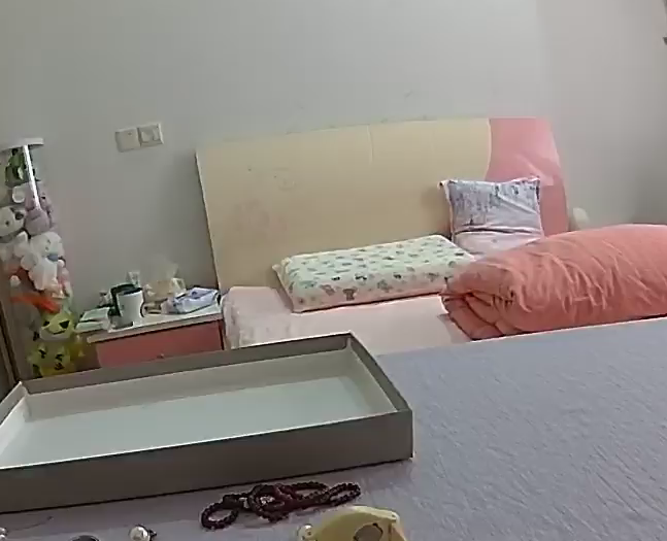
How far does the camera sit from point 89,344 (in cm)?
217.4

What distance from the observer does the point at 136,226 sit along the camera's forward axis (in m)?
2.379

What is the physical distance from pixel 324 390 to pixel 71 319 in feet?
6.222

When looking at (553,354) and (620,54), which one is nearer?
(553,354)

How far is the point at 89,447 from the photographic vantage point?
1.536 ft

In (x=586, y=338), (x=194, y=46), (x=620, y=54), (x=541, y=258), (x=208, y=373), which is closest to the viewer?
(x=208, y=373)

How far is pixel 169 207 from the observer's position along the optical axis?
2.401m

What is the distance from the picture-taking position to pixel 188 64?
2356mm

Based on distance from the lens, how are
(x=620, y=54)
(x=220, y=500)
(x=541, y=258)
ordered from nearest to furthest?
(x=220, y=500), (x=541, y=258), (x=620, y=54)

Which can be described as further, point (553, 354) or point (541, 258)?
point (541, 258)

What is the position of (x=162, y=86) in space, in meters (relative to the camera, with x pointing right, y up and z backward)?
(-0.623, 0.735, -2.345)

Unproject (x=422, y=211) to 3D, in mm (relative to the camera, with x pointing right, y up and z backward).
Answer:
(357, 240, -2533)

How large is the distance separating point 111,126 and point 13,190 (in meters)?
0.460

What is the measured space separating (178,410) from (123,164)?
6.560 feet

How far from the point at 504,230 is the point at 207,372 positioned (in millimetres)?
2053

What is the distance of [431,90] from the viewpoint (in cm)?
256.7

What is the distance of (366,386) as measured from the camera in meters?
0.534

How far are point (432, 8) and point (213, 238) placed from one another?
4.434 ft

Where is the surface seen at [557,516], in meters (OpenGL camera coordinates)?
(0.133, -0.130, -0.328)

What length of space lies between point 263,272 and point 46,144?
0.982 meters

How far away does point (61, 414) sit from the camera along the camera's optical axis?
544mm

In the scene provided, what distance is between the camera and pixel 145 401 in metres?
0.561

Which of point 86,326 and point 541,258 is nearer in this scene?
point 541,258
